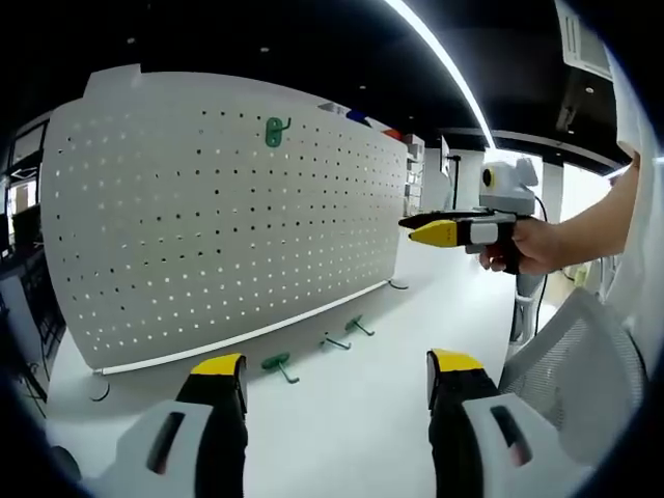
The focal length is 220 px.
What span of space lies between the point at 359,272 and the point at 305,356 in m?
0.24

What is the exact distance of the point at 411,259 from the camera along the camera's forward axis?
805 mm

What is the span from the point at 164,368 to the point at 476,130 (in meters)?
5.61

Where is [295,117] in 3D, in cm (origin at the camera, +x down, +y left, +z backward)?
(-20.4, 6.0, -28.0)

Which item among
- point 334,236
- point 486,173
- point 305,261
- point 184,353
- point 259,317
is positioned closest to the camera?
point 486,173

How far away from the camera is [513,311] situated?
0.42 metres

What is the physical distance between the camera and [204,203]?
0.764 ft

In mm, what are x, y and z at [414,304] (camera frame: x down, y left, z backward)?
(117, -183, -475)

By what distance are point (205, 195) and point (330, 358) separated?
28.3 centimetres

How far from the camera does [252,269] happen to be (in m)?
0.30

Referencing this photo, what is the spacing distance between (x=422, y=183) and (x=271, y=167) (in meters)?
5.18

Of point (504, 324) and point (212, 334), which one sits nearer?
point (212, 334)

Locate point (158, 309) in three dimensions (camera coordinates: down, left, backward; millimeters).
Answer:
(73, 233, -213)

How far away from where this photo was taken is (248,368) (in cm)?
26.0

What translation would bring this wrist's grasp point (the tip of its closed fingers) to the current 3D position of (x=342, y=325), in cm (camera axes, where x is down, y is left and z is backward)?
(8.0, -1.7, -26.4)

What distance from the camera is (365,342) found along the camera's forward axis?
34.2 cm

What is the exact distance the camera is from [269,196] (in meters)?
0.29

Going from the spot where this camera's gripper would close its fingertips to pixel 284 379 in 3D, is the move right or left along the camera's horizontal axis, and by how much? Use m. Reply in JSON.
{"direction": "left", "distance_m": 0.064}

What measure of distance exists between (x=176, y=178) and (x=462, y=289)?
0.69m

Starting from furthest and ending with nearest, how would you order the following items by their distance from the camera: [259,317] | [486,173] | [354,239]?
[354,239] > [259,317] > [486,173]

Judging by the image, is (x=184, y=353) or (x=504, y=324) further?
(x=504, y=324)

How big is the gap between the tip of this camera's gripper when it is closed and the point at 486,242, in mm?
189

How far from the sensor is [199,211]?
0.758 ft

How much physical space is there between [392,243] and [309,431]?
0.47m

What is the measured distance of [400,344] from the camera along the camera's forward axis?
0.34 metres

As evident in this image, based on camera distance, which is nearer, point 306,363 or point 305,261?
point 306,363

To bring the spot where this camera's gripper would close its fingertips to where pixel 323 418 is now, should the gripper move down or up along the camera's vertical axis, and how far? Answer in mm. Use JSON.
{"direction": "down", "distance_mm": 137}
